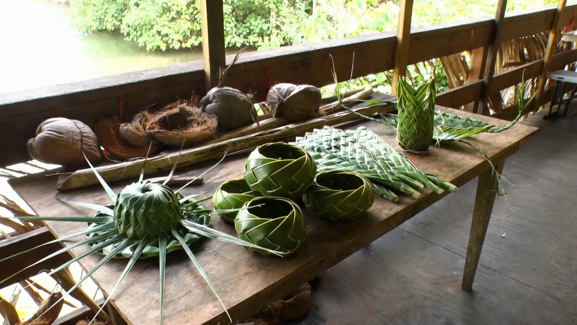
Grasp planning: width of the brown coconut husk at (229, 104)? Report lengths in meters. Roughly is fine.
Something like 0.2 metres.
Determine whether the woven palm leaf vase is narrower than 0.07 metres. (yes/no)
No.
Give me the range from the camera to the woven palm leaf vase. Report lengths in meters. Roughly is fine.
Somewhere near 2.3 metres.
What's the distance to the brown coconut husk at (229, 104) from the camera position? Report lengths in meters. Roughly is fine.
Roughly 2.4 metres from the viewpoint.
